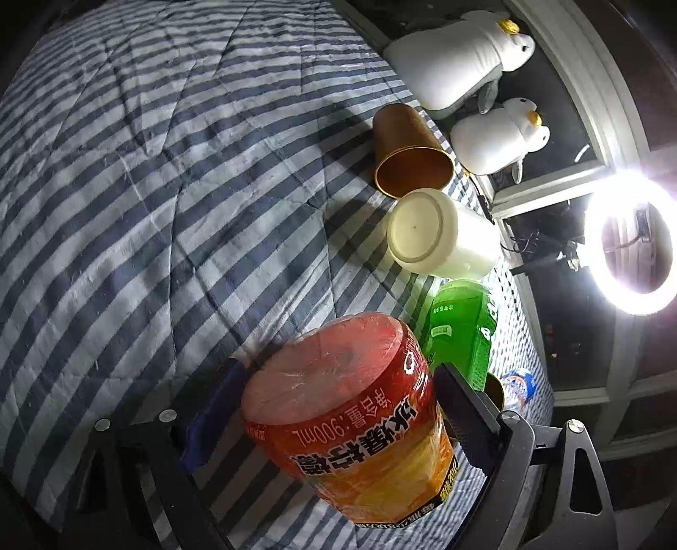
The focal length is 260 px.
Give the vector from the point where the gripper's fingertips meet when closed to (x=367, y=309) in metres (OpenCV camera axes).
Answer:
(0.021, -0.019, 0.063)

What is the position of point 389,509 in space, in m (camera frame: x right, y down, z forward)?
(0.021, 0.096, 0.081)

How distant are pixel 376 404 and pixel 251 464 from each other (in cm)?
9.5

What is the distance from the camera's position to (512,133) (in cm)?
32.4

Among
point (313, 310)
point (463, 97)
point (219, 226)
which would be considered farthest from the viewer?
point (463, 97)

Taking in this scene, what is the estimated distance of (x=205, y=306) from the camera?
12.1cm

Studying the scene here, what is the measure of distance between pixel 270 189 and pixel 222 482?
0.591ft

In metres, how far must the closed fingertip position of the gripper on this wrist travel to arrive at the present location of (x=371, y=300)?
0.076

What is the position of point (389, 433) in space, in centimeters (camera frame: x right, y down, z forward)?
(1.7, 5.0, 7.8)

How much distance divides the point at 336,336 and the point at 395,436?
0.163 ft

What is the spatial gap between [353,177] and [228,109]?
119 mm

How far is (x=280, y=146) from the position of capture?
0.548 ft

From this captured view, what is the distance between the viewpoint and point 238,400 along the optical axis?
10.5 centimetres

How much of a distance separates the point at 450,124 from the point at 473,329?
42.1cm

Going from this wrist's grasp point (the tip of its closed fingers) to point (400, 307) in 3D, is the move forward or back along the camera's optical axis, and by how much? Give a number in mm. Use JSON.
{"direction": "forward", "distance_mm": 86}

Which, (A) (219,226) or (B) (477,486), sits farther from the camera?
(B) (477,486)

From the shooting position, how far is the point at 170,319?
0.356 ft

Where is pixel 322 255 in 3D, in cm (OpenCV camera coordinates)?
(-1.2, -2.2, 17.6)

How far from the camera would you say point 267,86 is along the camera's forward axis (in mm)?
167

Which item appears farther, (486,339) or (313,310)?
(486,339)

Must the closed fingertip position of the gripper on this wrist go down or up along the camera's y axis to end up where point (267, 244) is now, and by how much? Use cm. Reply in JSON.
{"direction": "up", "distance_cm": 6.1}

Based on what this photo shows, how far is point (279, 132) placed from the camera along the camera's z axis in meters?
0.168

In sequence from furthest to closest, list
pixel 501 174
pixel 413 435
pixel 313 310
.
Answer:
1. pixel 501 174
2. pixel 313 310
3. pixel 413 435

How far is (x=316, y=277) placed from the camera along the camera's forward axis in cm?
16.9

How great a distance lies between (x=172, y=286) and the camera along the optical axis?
11.1 cm

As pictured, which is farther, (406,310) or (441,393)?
(406,310)

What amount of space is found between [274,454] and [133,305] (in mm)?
94
